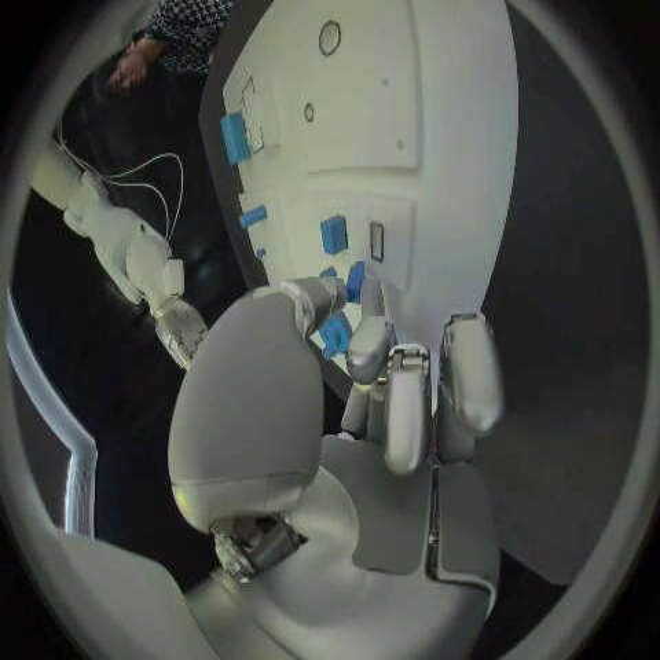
(1) Depth reading at the point at (424, 329)?
Solution: roughly 13.6 cm
(2) Estimate depth: the point at (403, 237).
Solution: roughly 11.1 cm
(3) depth of the point at (263, 190)
Solution: roughly 22.6 cm
(4) Compute the depth of the point at (492, 283) in camera coordinates.
Solution: roughly 8.2 cm
(5) Depth to the point at (301, 176), please.
Solution: roughly 15.9 cm
(6) Distance from camera to the point at (256, 136): does it exceed 32 cm? (yes/no)
Solution: no
(7) How far from the camera would you say the point at (294, 198) is?
Solution: roughly 18.2 cm
